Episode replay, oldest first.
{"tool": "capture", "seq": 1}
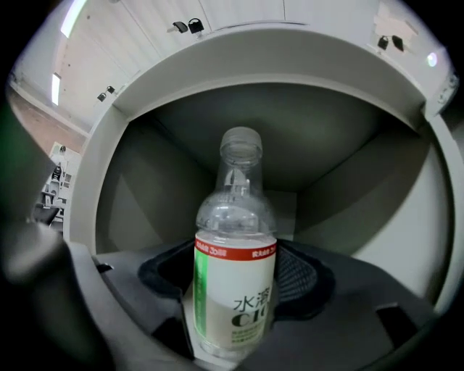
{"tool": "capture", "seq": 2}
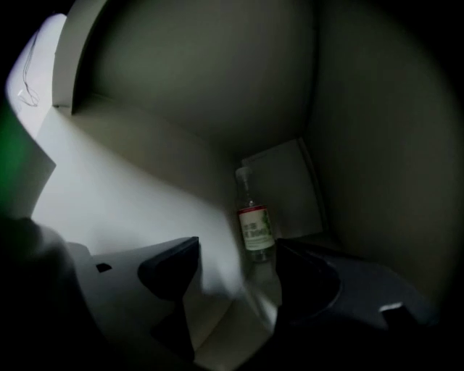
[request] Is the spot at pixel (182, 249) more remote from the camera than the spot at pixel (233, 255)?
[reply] no
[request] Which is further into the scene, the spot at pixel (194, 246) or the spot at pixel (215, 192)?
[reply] the spot at pixel (215, 192)
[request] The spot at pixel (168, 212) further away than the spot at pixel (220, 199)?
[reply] no
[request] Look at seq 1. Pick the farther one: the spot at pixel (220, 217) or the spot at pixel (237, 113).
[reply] the spot at pixel (237, 113)
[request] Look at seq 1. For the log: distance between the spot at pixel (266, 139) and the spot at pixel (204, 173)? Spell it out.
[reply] nineteen centimetres
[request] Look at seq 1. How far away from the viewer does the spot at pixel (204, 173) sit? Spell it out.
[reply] twenty-eight centimetres
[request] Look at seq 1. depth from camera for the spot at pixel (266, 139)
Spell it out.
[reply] thirteen centimetres
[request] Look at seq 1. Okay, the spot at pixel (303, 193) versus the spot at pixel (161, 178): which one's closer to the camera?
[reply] the spot at pixel (161, 178)
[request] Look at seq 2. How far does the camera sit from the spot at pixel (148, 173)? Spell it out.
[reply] ten centimetres
